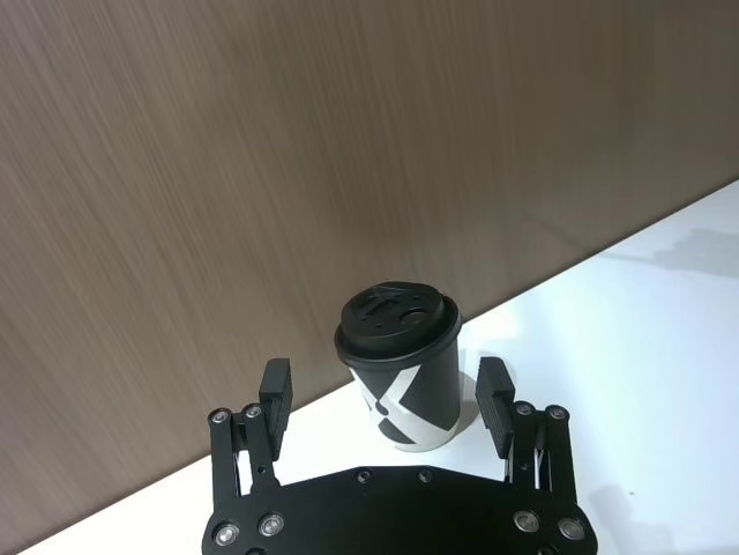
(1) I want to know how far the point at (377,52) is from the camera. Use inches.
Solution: 14.1
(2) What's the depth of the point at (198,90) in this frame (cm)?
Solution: 31.3
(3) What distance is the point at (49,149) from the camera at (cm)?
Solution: 28.7
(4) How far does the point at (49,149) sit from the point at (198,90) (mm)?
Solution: 102
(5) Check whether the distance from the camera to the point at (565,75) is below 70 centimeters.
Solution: Yep.
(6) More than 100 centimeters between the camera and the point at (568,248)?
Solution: Nope.
